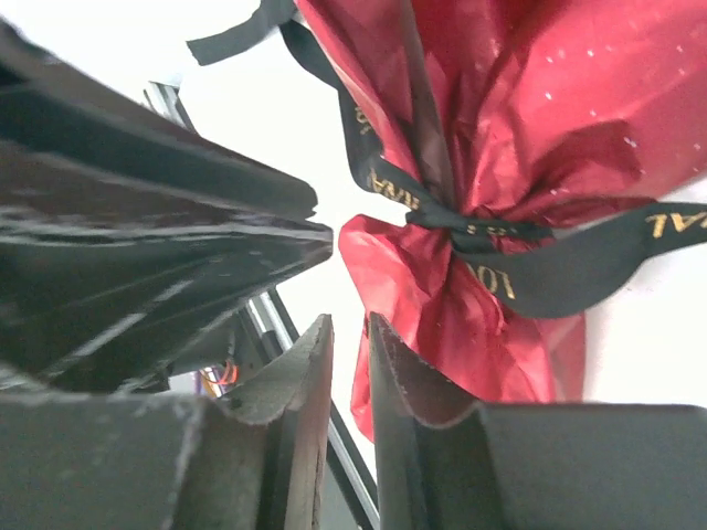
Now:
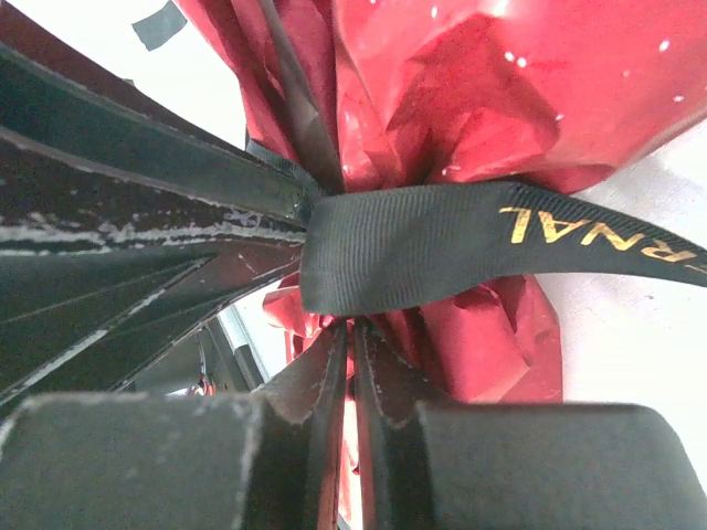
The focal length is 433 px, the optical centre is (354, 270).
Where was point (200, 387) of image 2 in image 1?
[223, 366]
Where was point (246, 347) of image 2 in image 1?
[273, 332]
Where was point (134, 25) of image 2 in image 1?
[187, 42]
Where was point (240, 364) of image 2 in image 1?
[266, 347]
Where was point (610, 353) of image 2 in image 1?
[596, 328]
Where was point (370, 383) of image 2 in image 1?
on the gripper
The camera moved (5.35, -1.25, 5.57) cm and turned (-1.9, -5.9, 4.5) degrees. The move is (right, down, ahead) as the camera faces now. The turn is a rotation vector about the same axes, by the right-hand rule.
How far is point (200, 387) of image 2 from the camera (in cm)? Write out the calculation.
Same point in image 1: (223, 366)
Lens distortion: small
Corrected for the turn = (223, 366) rotated by (1.9, 5.9, -4.5) degrees = (278, 357)
Shift in x = 278 - 200 = 78 px
Pixels from centre = 278 - 354 = -76 px
Depth = (focal length × move right - pixels from centre × move ahead) / shift = (433 × 5.35 - (-76) × 5.57) / 78 = (2316.55 - (-423.32)) / 78 = 2739.87 / 78 = 35.1 cm
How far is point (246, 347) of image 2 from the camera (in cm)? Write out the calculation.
Same point in image 1: (273, 332)
Lens distortion: small
Corrected for the turn = (273, 332) rotated by (1.9, 5.9, -4.5) degrees = (323, 321)
Shift in x = 323 - 246 = 77 px
Pixels from centre = 323 - 354 = -31 px
Depth = (focal length × move right - pixels from centre × move ahead) / shift = (433 × 5.35 - (-31) × 5.57) / 77 = (2316.55 - (-172.67)) / 77 = 2489.22 / 77 = 32.3 cm
